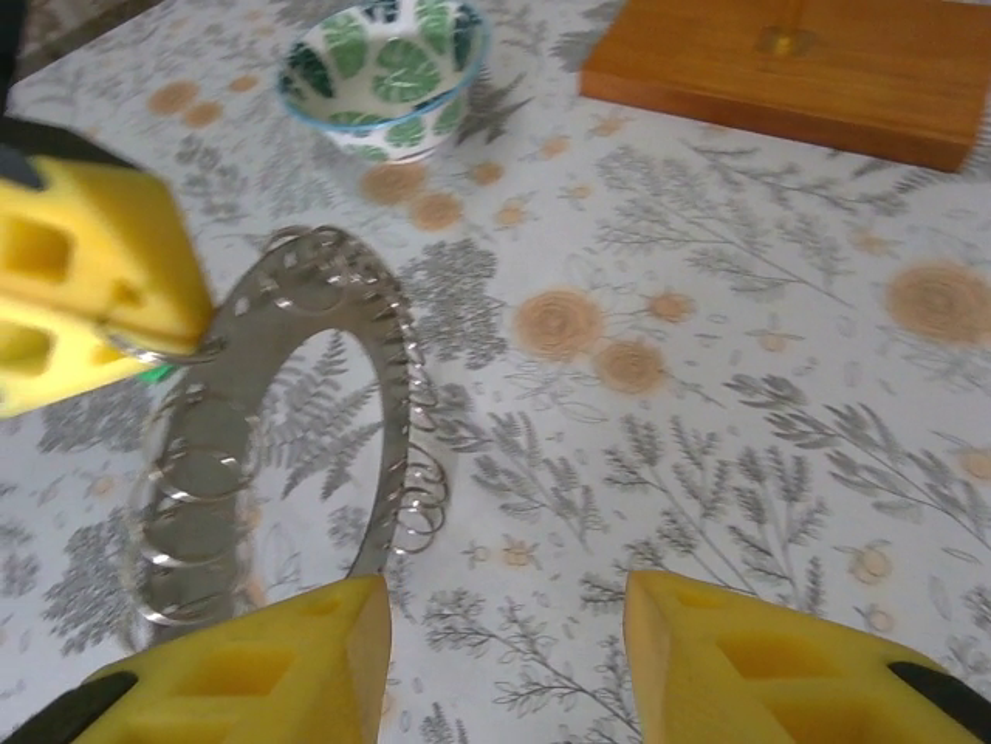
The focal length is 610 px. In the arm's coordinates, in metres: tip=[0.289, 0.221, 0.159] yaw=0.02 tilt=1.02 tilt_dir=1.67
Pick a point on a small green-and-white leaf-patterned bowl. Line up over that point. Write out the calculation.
Small green-and-white leaf-patterned bowl: at (380, 76)
Spot straight below the gripper: (559, 689)
Error right in the picture ~ -0.090 m
Error up in the picture ~ 0.349 m
Picture right, in the arm's axes = (cos(yaw), sin(yaw)) = (cos(0.02), sin(0.02)) = (1.000, 0.020)
Picture up, in the arm's axes = (-sin(yaw), cos(yaw)) = (-0.020, 1.000)
Move = error right * picture right + error up * picture up = -0.090 * (1.000, 0.020) + 0.349 * (-0.020, 1.000) = (-0.097, 0.347) m
Goal = tip + move = (0.289, 0.221) + (-0.097, 0.347) = (0.192, 0.568) m
Length of the move = sqrt((-0.097)**2 + 0.347**2) = 0.360 m
Already lined up (within 0.02 m)? 0.360 >= 0.02, so no
